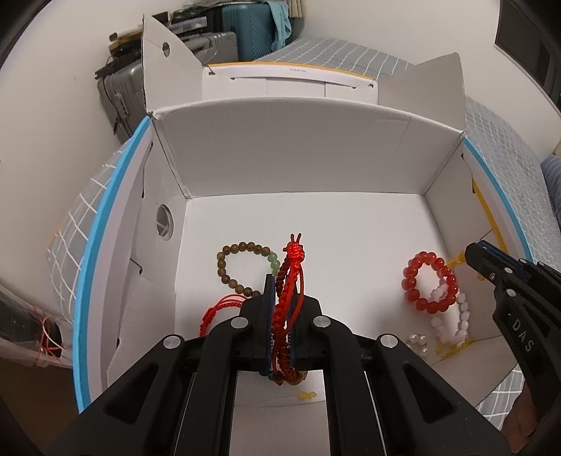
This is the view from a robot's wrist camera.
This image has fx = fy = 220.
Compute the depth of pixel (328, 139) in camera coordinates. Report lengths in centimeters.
18.4
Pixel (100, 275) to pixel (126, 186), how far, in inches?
2.3
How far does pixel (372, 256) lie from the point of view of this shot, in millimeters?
212
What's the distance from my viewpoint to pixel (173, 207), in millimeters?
202
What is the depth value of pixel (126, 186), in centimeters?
11.2
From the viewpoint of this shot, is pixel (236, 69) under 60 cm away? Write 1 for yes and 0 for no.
1
